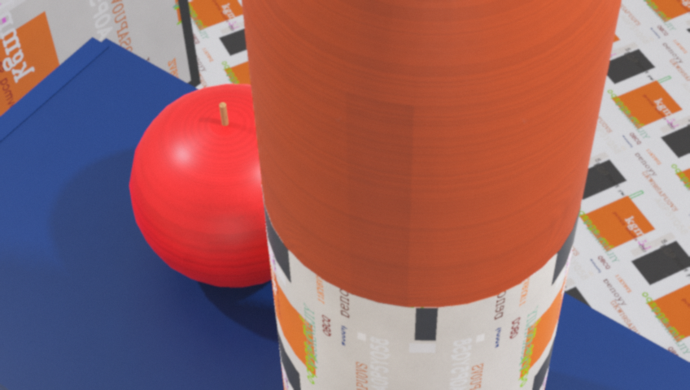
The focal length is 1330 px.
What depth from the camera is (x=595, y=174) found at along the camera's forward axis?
2.142 meters

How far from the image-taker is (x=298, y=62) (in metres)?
0.285

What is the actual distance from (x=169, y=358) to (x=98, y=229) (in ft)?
0.233

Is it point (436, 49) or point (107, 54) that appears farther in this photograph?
point (107, 54)

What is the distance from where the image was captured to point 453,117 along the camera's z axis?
0.923ft

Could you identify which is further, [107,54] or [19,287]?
[107,54]

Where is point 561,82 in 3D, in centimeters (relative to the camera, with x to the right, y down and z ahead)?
(4.7, -2.4, 28.6)

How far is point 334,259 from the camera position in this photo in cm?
33.5

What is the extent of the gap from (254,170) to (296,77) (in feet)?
0.632

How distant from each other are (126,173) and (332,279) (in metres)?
0.245

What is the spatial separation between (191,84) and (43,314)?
48.4 centimetres

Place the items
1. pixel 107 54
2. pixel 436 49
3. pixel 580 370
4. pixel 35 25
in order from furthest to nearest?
1. pixel 35 25
2. pixel 107 54
3. pixel 580 370
4. pixel 436 49

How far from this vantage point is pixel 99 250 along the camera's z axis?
54.3 centimetres

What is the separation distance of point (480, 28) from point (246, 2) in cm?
5.6

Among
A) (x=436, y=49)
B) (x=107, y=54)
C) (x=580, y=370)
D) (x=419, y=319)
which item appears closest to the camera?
(x=436, y=49)

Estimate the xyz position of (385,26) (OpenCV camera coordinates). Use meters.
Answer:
(0.008, -0.035, 0.273)

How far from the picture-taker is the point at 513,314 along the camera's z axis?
35.4cm

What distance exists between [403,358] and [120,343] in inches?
7.37

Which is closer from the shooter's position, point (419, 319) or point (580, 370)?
point (419, 319)

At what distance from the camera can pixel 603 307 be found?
198.7 cm

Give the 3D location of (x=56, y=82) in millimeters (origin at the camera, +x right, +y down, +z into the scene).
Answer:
(-130, -51, 600)

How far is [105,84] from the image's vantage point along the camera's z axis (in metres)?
0.600

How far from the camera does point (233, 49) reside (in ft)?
7.634
